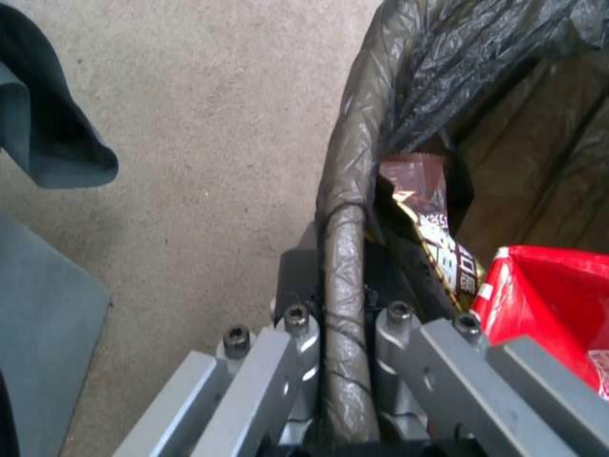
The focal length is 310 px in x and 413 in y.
[request] Does the trash bin at (346, 266) fall at a range of less than 0.3 m from the camera? Format: JSON
[reply] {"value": true}
